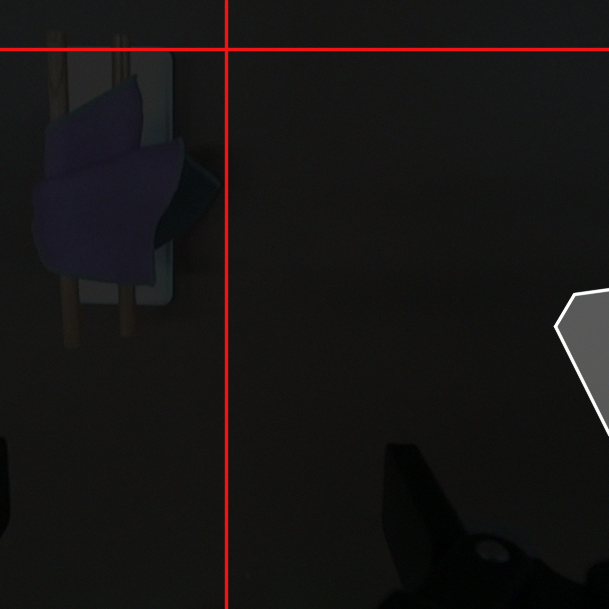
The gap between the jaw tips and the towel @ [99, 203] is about 34.2 cm.
